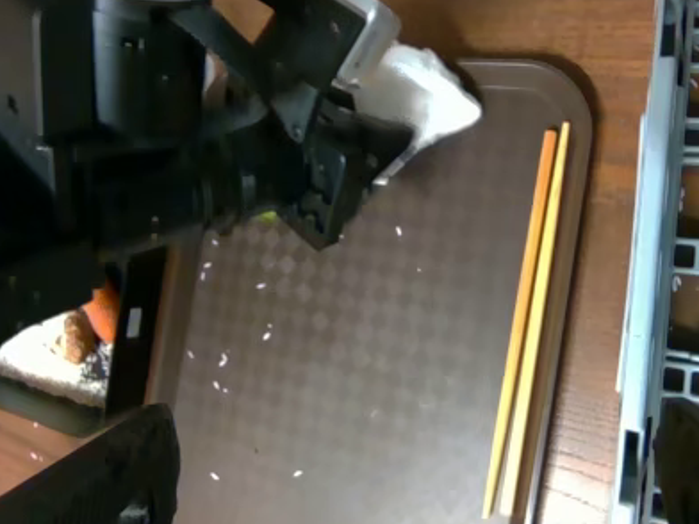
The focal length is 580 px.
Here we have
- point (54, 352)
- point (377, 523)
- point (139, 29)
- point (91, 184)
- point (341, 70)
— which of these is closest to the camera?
point (139, 29)

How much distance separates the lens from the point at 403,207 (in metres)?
0.39

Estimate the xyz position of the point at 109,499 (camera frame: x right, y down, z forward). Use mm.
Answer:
(-33, 33, 86)

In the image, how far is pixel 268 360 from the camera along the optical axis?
43.9cm

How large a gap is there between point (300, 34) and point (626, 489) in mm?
248

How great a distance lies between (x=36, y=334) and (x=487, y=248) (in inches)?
16.91

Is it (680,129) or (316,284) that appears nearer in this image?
(680,129)

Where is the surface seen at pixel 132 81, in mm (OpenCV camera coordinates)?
(-76, -64, 212)

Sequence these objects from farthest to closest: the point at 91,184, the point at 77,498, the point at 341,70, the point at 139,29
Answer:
the point at 341,70 → the point at 91,184 → the point at 139,29 → the point at 77,498

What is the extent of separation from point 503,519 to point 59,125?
0.31 m

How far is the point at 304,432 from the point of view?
42.0cm

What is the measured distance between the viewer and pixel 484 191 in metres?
0.36

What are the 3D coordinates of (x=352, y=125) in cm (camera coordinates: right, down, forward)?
(0.2, -7.1, 29.9)

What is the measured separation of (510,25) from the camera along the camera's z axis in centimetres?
36.4

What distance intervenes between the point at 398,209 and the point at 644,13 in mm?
196

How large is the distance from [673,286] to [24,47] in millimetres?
314

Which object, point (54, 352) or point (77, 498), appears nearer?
point (77, 498)

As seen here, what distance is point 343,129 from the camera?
0.962ft

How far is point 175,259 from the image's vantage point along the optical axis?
48.8cm

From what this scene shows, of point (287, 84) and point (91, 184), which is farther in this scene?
point (287, 84)

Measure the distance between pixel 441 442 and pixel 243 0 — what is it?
375mm

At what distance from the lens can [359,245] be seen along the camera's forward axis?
40.7 centimetres

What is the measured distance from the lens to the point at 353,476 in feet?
1.31
